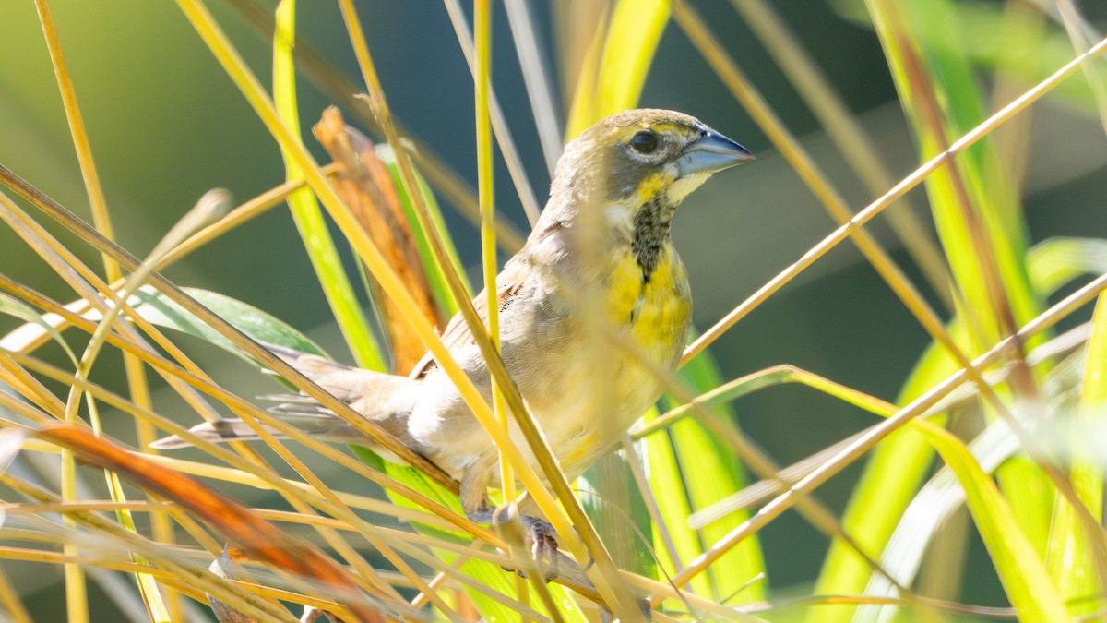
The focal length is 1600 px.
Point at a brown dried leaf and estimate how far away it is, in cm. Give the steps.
Position in the image: (378, 226)
Edges: (332, 106), (421, 357)
Span in pixels = sqrt((421 - 332)^2 + (357 - 106)^2) = 266 px
Actual span ≈ 5.6 cm
Depth = focal length * actual span / span in pixels = 1600 * 5.6 / 266 = 33.7 cm
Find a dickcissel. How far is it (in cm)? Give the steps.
Position in the image: (550, 314)
Edges: (160, 447), (745, 149)
Span in pixels = sqrt((745 - 160)^2 + (447 - 149)^2) = 657 px
Actual span ≈ 14.3 cm
Depth = focal length * actual span / span in pixels = 1600 * 14.3 / 657 = 34.8 cm
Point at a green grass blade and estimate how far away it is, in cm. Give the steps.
Position in the image: (882, 491)
Edges: (820, 622), (958, 323)
Span in pixels = sqrt((958 - 820)^2 + (622 - 323)^2) = 329 px
Actual span ≈ 6.4 cm
Depth = focal length * actual span / span in pixels = 1600 * 6.4 / 329 = 31.1 cm
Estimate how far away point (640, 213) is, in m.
0.35
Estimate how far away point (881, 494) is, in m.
0.31
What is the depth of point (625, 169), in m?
0.36
